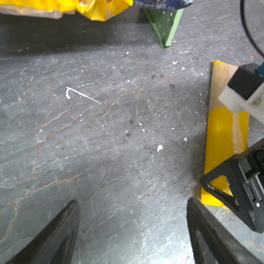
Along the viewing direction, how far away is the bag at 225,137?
24.1 cm
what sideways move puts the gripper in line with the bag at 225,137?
right 14.9 cm
